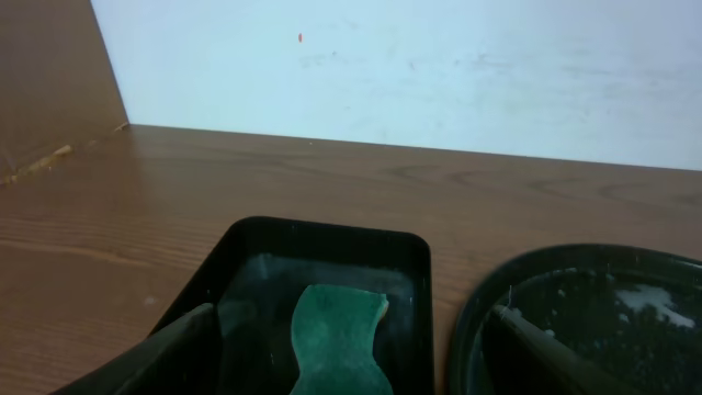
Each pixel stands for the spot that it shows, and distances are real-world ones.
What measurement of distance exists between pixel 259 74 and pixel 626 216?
566 mm

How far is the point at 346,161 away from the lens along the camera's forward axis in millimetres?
558

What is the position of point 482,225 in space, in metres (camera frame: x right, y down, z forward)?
(0.150, 0.032, 0.418)

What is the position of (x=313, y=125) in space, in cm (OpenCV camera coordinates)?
(-7.1, -12.5, 61.6)

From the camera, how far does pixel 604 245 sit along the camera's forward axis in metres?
0.35

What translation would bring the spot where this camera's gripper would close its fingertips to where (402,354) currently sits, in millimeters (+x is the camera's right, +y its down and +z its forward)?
(37, 85, 175)

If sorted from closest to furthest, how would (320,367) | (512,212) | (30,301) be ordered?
1. (320,367)
2. (30,301)
3. (512,212)

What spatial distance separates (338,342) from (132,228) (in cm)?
29.5

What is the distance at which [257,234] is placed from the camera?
35.5cm

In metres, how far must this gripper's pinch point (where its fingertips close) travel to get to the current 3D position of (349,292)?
0.19

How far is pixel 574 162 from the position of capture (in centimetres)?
56.6

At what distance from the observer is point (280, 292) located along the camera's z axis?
32.2 centimetres

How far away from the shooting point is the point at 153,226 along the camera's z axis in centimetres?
40.6

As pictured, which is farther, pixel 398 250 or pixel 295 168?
pixel 295 168

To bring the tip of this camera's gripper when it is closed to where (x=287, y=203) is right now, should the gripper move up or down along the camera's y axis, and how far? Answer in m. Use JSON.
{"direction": "up", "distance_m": 0.027}

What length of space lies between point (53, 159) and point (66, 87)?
0.12 m

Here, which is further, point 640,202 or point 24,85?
point 24,85

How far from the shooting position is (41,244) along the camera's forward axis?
1.235ft

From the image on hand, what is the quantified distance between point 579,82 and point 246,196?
50.5 centimetres

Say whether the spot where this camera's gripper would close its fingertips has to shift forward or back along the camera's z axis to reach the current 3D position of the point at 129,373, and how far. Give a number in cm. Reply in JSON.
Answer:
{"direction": "back", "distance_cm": 3.6}

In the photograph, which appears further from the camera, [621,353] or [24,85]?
[24,85]

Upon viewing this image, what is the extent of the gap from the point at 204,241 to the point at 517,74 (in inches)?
19.10

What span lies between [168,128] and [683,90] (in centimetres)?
84.2

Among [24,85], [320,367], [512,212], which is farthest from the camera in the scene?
[24,85]

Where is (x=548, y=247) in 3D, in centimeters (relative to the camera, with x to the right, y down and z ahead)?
(19.8, 5.0, 36.0)

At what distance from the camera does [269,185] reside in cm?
49.0

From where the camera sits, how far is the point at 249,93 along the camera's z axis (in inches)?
23.99
